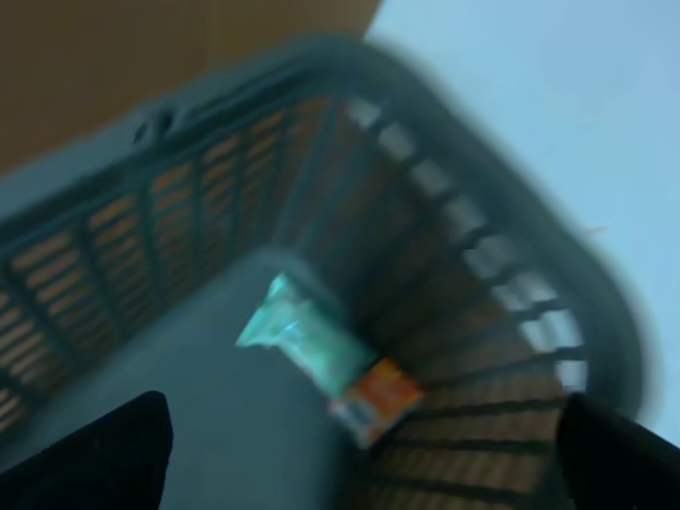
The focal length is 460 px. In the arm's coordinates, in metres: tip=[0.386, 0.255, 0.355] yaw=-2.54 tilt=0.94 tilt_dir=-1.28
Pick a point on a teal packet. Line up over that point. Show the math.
Teal packet: at (305, 329)
Spot straight below the gripper: (202, 448)
Gap right in the picture: about 0.073 m
Gap up in the picture: about 0.103 m
Picture right, in the arm's axes = (cos(yaw), sin(yaw)) = (cos(-2.54), sin(-2.54)) = (-0.824, -0.566)
Picture up, in the arm's axes = (-sin(yaw), cos(yaw)) = (0.566, -0.824)
Move = gap right * picture right + gap up * picture up = 0.073 * (-0.824, -0.566) + 0.103 * (0.566, -0.824) = (-0.002, -0.126) m
Goal = tip + move = (0.386, 0.255) + (-0.002, -0.126) = (0.384, 0.129) m
Distance to move = sqrt((-0.002)^2 + (-0.126)^2) = 0.126 m
Already lined up (within 0.02 m)? 0.126 >= 0.02, so no
